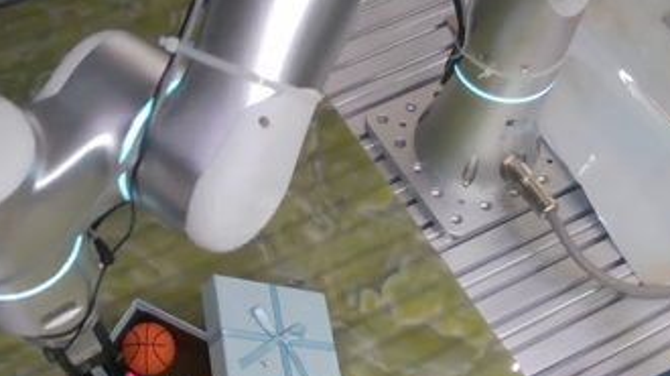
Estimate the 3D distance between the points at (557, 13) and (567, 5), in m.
0.013
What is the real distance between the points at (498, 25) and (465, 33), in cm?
6.1
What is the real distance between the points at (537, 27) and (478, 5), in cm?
7.4
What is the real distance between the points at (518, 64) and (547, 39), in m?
0.042
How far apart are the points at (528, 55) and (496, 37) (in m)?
0.041
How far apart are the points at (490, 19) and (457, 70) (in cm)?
10.1
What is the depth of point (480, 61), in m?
1.052
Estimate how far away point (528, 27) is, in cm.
98.3
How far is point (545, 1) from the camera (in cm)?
94.7
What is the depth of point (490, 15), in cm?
100.2
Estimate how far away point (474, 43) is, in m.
1.045
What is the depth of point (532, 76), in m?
1.047
